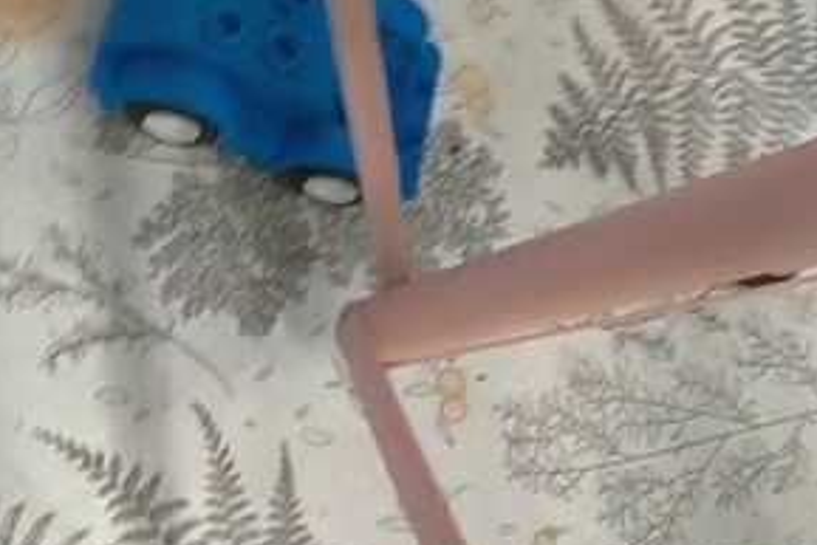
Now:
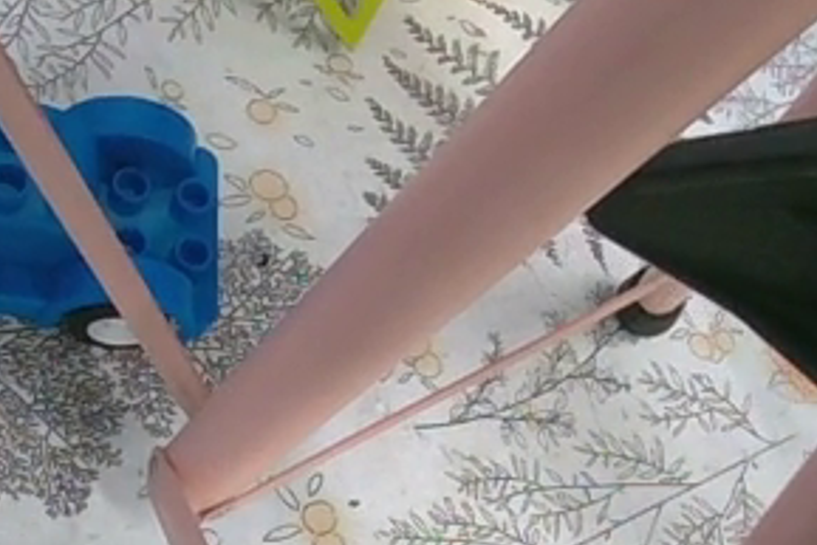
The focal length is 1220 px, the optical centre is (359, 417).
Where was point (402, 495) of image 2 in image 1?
[521, 379]
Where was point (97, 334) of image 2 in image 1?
[310, 188]
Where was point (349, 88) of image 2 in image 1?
[558, 5]
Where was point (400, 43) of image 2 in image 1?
out of view
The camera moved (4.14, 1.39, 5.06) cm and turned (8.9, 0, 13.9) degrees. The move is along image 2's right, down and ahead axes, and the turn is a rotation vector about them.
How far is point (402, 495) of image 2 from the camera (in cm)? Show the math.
Same point in image 1: (521, 379)
Lens distortion: small
With the camera's turn undone = (521, 379) rotated by (-8.9, 0, -13.9) degrees = (531, 529)
Disparity in x = 531 - 402 = 129 px
Pixels from centre = 531 - 359 = 172 px
Depth = (focal length · move right - pixels from centre · move ahead) / disparity = (1220 · 4.14 - 172 · 5.06) / 129 = (5050.8 - 870.32) / 129 = 4180.48 / 129 = 32.4 cm
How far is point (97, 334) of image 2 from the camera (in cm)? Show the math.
Same point in image 1: (310, 188)
Lens distortion: small
With the camera's turn undone = (310, 188) rotated by (-8.9, 0, -13.9) degrees = (281, 396)
Disparity in x = 281 - 97 = 184 px
Pixels from centre = 281 - 359 = -78 px
Depth = (focal length · move right - pixels from centre · move ahead) / disparity = (1220 · 4.14 - (-78) · 5.06) / 184 = (5050.8 - (-394.68)) / 184 = 5445.48 / 184 = 29.6 cm
